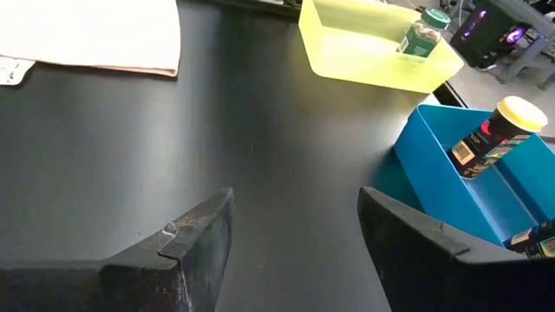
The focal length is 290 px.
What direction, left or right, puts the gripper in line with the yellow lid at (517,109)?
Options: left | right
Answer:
right
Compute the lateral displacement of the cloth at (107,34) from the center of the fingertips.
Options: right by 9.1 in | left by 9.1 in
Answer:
left by 9.1 in
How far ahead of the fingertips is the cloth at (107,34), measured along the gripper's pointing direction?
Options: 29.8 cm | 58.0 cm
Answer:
29.8 cm
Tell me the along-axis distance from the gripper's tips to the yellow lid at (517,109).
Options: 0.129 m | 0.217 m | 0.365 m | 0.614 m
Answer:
0.217 m
